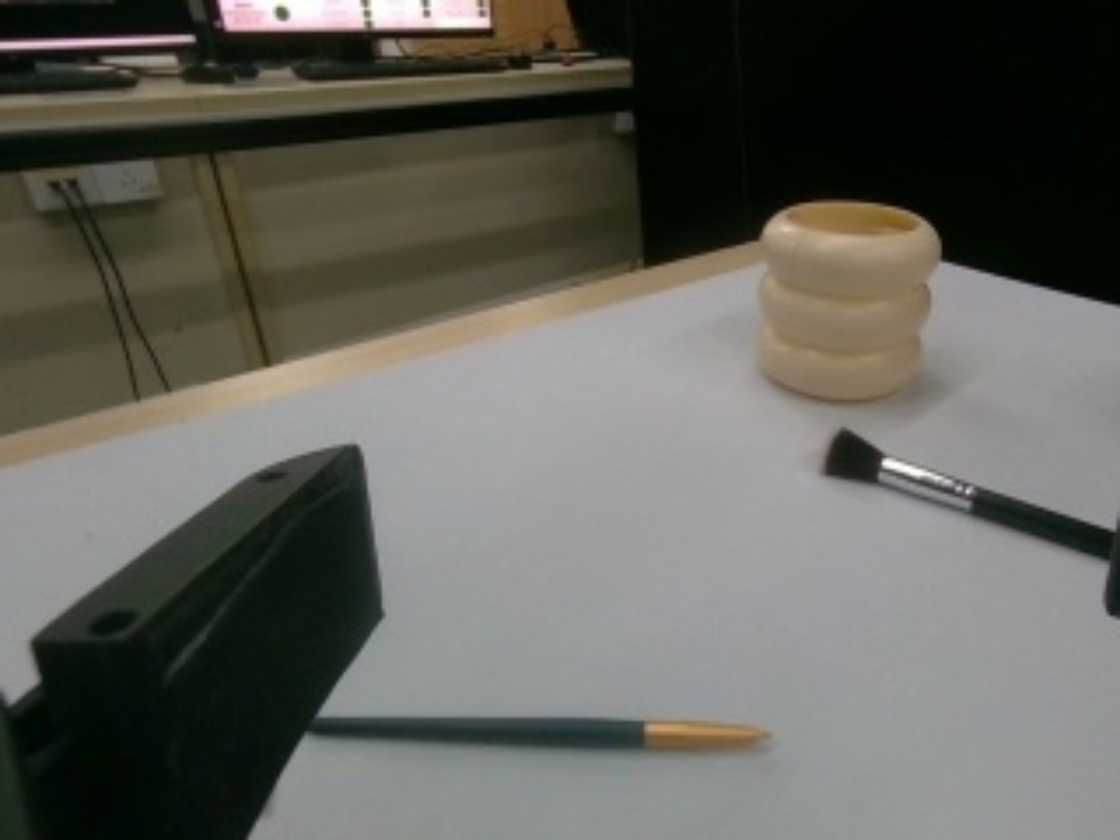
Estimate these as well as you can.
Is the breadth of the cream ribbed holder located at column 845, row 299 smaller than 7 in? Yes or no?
yes
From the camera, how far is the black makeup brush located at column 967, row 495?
That's 35.0 cm.
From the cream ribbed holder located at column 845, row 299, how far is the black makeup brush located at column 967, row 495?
Just about 12.8 cm.
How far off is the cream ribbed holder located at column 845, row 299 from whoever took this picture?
41.7 cm.
